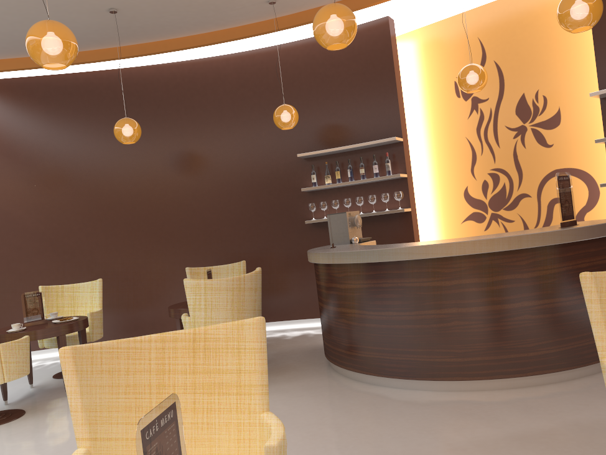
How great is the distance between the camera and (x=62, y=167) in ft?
24.7

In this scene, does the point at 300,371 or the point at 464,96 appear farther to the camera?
the point at 464,96

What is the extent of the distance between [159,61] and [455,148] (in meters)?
4.24

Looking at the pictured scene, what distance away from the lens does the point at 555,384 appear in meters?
3.94

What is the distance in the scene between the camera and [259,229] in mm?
7520

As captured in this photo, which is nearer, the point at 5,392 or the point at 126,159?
the point at 5,392

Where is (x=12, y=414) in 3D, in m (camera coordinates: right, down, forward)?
(-2.53, 1.63, 4.81)

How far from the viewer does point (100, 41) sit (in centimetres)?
707

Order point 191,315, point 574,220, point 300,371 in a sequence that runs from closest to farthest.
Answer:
point 574,220 → point 191,315 → point 300,371

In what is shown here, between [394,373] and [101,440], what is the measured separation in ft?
9.01

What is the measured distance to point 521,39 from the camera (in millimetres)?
6584

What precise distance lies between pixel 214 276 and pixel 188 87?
2.69 metres

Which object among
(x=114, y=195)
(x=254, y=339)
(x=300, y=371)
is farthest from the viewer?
(x=114, y=195)

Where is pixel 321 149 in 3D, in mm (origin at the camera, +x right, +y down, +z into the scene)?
(250, -1033, 7278)

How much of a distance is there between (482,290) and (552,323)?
1.82 ft

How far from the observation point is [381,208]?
700 centimetres

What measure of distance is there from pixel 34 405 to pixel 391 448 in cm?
352

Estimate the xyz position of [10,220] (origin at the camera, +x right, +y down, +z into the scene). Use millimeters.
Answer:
(-3935, -92, 7428)

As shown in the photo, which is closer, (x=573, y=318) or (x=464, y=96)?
(x=573, y=318)

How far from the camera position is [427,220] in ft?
24.8

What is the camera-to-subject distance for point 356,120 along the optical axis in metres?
7.09

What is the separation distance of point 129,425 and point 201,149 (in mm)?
5895

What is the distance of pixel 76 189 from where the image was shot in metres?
7.54
